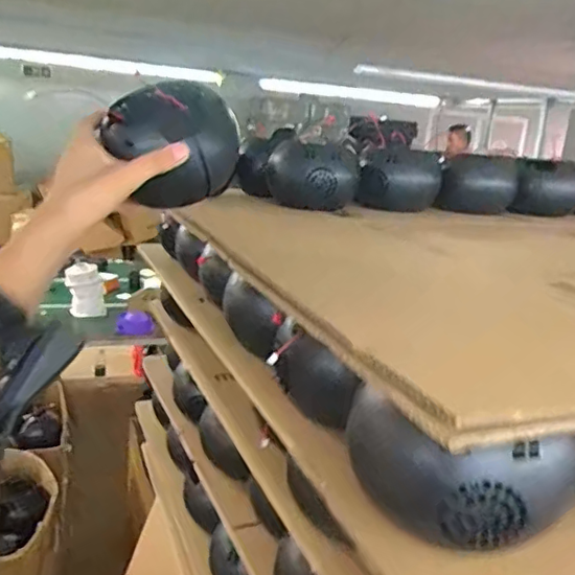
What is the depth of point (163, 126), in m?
0.54
